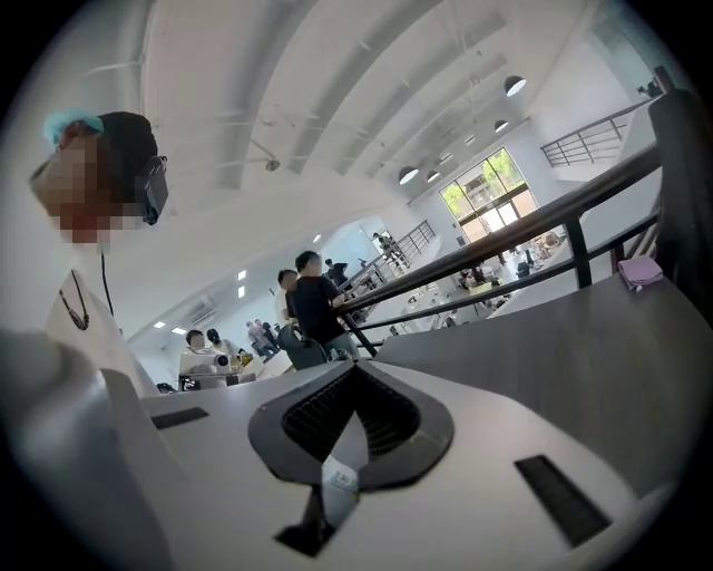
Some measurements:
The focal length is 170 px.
camera range to the spot at pixel (494, 385): 0.320 m
the spot at pixel (292, 352)-the spot at pixel (431, 337) closer to camera: the spot at pixel (431, 337)
camera-to-spot at pixel (285, 410) distance: 0.061 m
depth of the spot at pixel (490, 364): 0.375 m
the spot at pixel (314, 423) depth: 0.073 m
viewer distance to the spot at pixel (437, 270): 0.637 m
Euclidean the spot at pixel (437, 270)–the spot at pixel (314, 423): 0.672 m
Distance (the spot at pixel (292, 352), the spot at pixel (431, 337)): 0.904 m
